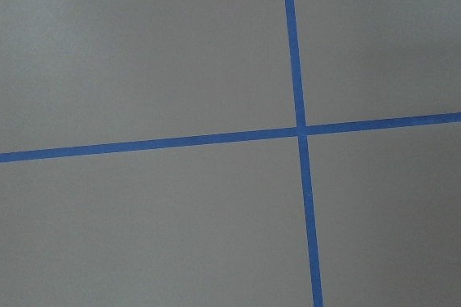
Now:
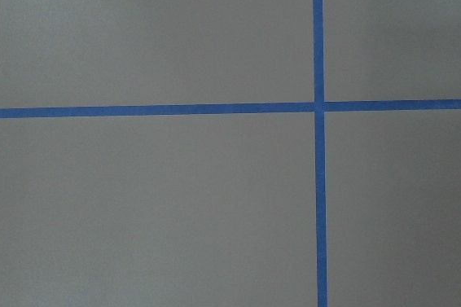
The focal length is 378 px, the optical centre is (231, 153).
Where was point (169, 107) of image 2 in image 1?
[161, 141]
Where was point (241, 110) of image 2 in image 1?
[228, 139]
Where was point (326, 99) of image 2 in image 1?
[307, 124]
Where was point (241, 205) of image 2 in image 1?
[234, 230]
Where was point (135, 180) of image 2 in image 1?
[132, 212]
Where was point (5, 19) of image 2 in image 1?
[4, 70]
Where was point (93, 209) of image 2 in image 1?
[94, 243]
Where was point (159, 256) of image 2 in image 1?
[159, 284]
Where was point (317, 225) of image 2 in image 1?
[309, 245]
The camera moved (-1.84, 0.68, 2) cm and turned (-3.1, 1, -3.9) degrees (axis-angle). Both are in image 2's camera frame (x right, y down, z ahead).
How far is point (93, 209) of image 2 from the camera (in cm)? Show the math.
Match in image 1: (94, 243)
Lens distortion: small
With the camera's turn undone = (94, 243) rotated by (3.1, -1, 3.9) degrees = (83, 213)
Disparity in x = 83 − 93 = -10 px
Pixels from centre = 83 − 231 = -148 px
Depth = (focal length × move right − pixels from centre × move ahead) ÷ disparity = (378 × (-1.84) − (-148) × 2) ÷ (-10) = (-695.52 − (-296)) ÷ (-10) = -399.52 ÷ (-10) = 40.0 cm
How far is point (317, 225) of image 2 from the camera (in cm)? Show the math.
Match in image 1: (309, 245)
Lens distortion: small
With the camera's turn undone = (309, 245) rotated by (3.1, -1, 3.9) degrees = (296, 228)
Disparity in x = 296 − 317 = -21 px
Pixels from centre = 296 − 231 = 65 px
Depth = (focal length × move right − pixels from centre × move ahead) ÷ disparity = (378 × (-1.84) − 65 × 2) ÷ (-21) = (-695.52 − 130) ÷ (-21) = -825.52 ÷ (-21) = 39.3 cm
